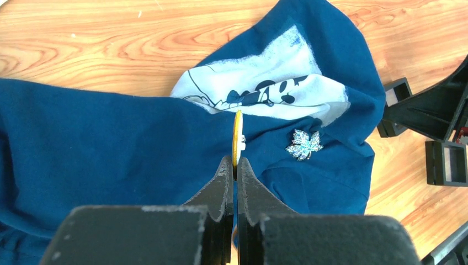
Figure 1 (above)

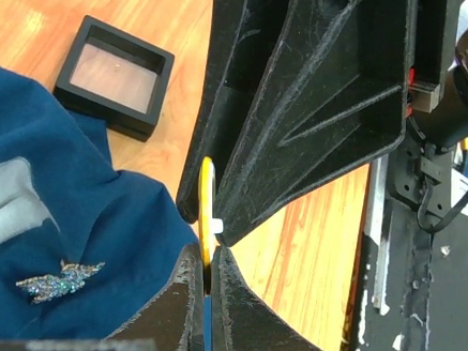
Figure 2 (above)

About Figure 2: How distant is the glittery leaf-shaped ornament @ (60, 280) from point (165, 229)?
0.063 metres
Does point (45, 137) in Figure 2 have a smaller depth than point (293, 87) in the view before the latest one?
yes
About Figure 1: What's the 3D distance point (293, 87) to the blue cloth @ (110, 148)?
0.173 metres
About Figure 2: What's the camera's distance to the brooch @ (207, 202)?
0.144 metres
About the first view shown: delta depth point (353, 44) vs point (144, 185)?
0.043 metres
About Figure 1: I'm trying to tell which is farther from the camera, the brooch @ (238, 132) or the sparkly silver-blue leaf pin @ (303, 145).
the sparkly silver-blue leaf pin
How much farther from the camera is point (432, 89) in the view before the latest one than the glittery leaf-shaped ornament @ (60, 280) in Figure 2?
0.040 metres
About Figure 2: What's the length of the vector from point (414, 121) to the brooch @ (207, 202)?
0.367 metres
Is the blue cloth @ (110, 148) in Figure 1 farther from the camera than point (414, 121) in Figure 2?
no
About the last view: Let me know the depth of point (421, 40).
0.167 metres
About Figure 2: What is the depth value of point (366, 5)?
0.147 metres
